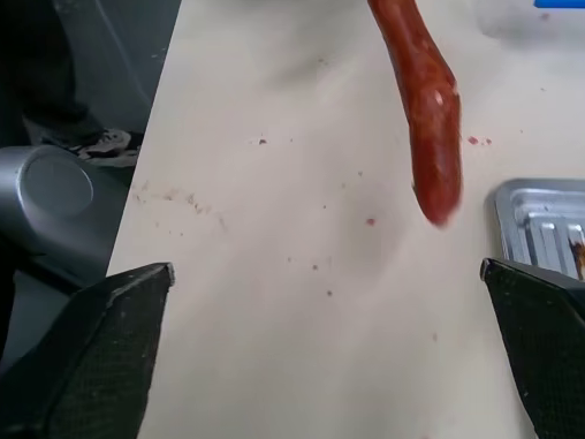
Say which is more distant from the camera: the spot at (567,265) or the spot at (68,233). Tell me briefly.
The spot at (68,233), I'd say.
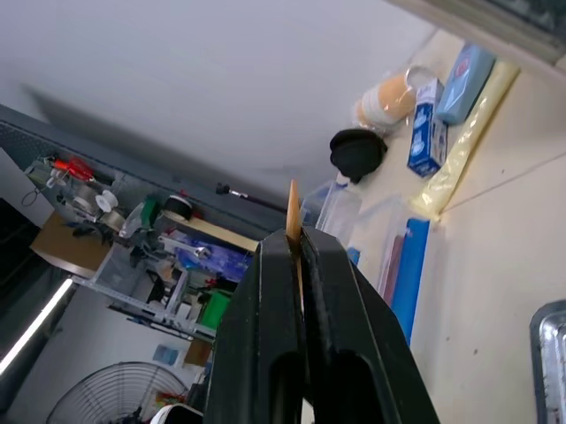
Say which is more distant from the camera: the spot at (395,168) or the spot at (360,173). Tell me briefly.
The spot at (360,173), I'd say.
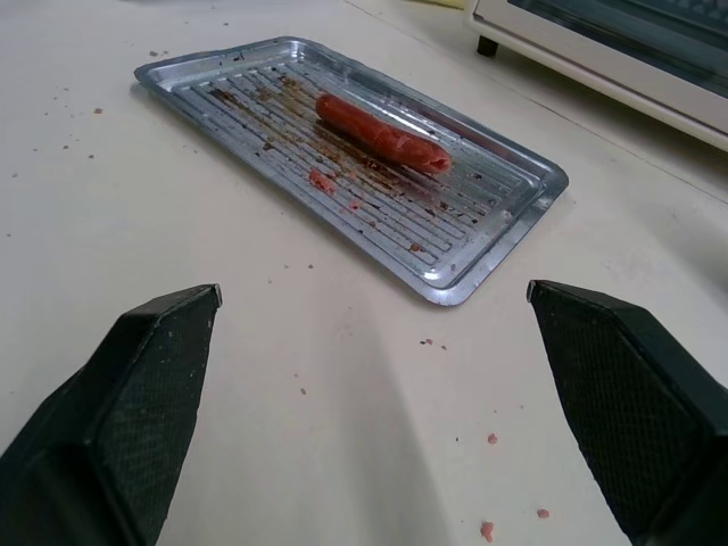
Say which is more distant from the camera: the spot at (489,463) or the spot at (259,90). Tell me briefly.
The spot at (259,90), I'd say.
